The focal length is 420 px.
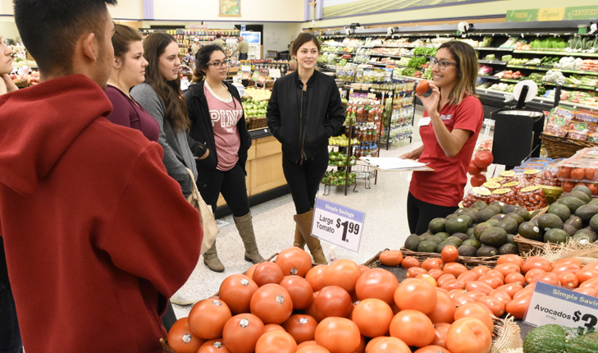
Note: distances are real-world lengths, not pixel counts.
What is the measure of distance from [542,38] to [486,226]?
323 inches

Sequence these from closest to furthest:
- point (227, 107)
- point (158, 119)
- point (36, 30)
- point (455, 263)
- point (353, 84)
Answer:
point (36, 30) → point (455, 263) → point (158, 119) → point (227, 107) → point (353, 84)

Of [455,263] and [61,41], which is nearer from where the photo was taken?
[61,41]

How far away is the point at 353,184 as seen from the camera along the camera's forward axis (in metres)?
5.41

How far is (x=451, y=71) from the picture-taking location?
2.34 m

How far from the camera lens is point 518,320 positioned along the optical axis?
4.53 feet

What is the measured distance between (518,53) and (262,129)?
281 inches

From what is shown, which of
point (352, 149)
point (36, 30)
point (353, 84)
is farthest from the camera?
point (353, 84)

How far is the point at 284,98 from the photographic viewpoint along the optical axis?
304cm

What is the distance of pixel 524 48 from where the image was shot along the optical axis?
8477 millimetres

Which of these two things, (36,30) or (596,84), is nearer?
(36,30)

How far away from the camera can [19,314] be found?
3.29ft

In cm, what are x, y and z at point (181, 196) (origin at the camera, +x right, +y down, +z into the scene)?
(-27, 5, 95)

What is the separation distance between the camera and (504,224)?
6.84 ft

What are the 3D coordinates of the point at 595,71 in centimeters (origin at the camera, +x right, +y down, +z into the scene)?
(503, -177, 704)

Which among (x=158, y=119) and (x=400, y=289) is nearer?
(x=400, y=289)

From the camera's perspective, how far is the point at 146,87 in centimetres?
232

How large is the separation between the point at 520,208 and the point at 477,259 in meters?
0.57

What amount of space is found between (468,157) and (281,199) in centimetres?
277

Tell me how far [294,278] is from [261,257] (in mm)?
2247

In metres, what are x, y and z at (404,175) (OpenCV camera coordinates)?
(1.50, -0.02, 5.91)

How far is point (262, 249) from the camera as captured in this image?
12.1 feet

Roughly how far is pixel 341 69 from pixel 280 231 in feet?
13.9
